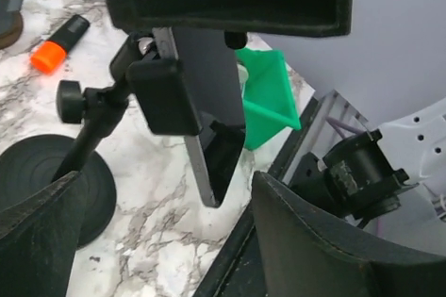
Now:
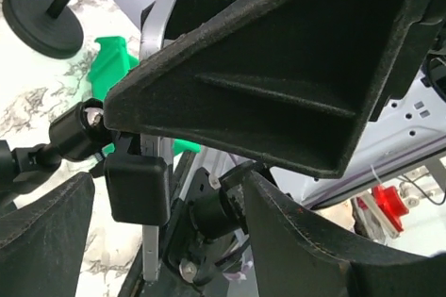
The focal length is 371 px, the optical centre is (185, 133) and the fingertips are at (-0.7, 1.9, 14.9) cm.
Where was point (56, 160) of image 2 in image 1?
[122, 98]
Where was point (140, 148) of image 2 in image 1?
[158, 52]
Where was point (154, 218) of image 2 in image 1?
[187, 125]
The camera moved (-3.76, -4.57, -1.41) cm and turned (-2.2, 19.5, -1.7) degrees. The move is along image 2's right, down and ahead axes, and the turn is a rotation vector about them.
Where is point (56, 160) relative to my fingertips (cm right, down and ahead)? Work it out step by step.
Same point in image 1: (122, 98)
Lens distortion: small
Without the rotation = (122, 98) rotated by (2.2, -19.5, 1.7) degrees = (-21, 74)
Parallax in y = 74 - 160 = -86 px
Pixels from centre = 74 - 133 = -59 px
Depth = (focal length * move down - pixels from centre * move ahead) / parallax = (371 * (-4.57) - (-59) * (-1.41)) / (-86) = (-1695.47 - 83.19) / (-86) = -1778.66 / (-86) = 20.7 cm
Right of the camera = (x - centre x) * depth / focal length = (56 - 185) * 20.7 / 371 = -7.2 cm
Down from the camera = (y - centre y) * depth / focal length = (160 - 133) * 20.7 / 371 = 1.5 cm
Offset = (right, down, depth) - fingertips = (-7.2, 1.5, 20.7) - (-0.7, 1.9, 14.9) = (-6.5, -0.4, 5.8) cm
Would the fingertips close on that exact spot? no
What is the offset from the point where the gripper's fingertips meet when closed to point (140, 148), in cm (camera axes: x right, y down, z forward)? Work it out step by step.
Same point in image 1: (158, 52)
Lens distortion: small
Without the rotation = (158, 52) rotated by (2.2, -19.5, 1.7) degrees = (24, 26)
Parallax in y = 26 - 148 = -122 px
Pixels from centre = 26 - 133 = -107 px
Depth = (focal length * move down - pixels from centre * move ahead) / parallax = (371 * (-4.57) - (-107) * (-1.41)) / (-122) = (-1695.47 - 150.87) / (-122) = -1846.34 / (-122) = 15.1 cm
Right of the camera = (x - centre x) * depth / focal length = (140 - 185) * 15.1 / 371 = -1.8 cm
Down from the camera = (y - centre y) * depth / focal length = (148 - 133) * 15.1 / 371 = 0.6 cm
Offset = (right, down, depth) - fingertips = (-1.8, 0.6, 15.1) - (-0.7, 1.9, 14.9) = (-1.1, -1.3, 0.2) cm
Would the fingertips close on that exact spot? maybe
